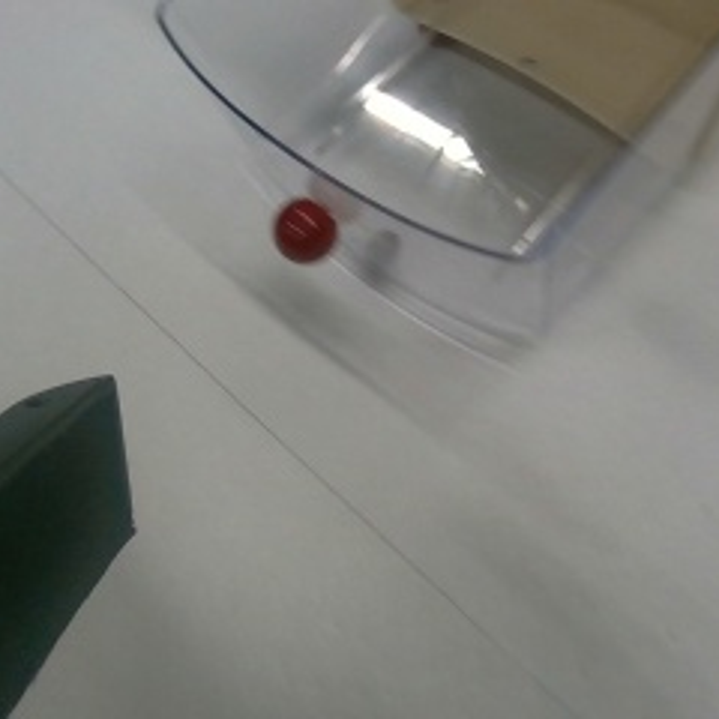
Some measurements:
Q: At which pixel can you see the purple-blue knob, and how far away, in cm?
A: This photo doesn't show any purple-blue knob.
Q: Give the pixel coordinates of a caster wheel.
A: I can't see the caster wheel here.
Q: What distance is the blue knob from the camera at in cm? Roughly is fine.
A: I can't find the blue knob in this picture.
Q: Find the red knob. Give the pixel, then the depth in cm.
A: [304, 229], 16 centimeters
